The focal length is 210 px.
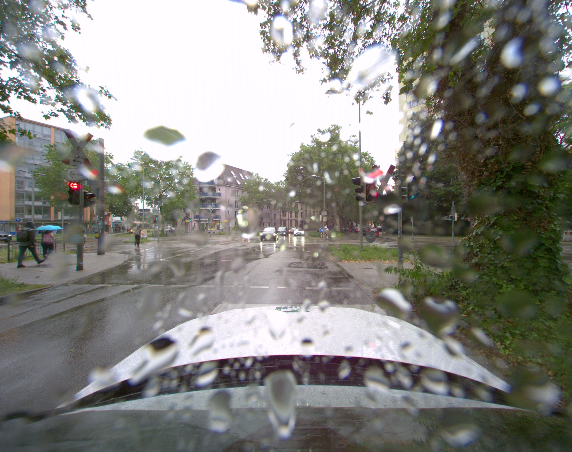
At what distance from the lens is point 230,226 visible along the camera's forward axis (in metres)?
50.1

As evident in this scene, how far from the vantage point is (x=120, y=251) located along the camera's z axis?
13958 mm

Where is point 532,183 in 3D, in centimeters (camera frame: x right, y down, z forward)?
(2488, -416, 2196)

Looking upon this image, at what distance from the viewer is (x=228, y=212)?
54179mm

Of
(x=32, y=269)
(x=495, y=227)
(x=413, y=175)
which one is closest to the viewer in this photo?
(x=413, y=175)

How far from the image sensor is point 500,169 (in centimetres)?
2454

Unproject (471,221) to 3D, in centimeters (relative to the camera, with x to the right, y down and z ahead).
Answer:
(3274, -64, 3852)

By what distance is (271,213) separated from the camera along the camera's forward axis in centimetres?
6921

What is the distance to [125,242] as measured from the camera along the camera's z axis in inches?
881

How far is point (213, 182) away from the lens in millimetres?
52891

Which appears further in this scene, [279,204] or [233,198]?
[279,204]

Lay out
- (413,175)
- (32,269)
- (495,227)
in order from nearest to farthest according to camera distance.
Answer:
(413,175)
(32,269)
(495,227)

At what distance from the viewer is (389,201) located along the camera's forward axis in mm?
7044

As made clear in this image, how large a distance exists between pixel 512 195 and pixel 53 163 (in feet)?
121

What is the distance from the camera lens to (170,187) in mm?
34814

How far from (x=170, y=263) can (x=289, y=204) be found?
60.5m

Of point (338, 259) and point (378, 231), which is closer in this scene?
point (338, 259)

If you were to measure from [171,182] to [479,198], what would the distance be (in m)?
43.7

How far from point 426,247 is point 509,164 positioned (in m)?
26.4

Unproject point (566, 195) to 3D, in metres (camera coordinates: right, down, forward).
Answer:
(31.15, -3.22, 24.09)

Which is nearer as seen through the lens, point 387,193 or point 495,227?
point 387,193

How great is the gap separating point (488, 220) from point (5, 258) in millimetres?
53856

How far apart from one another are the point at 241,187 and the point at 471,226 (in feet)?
167
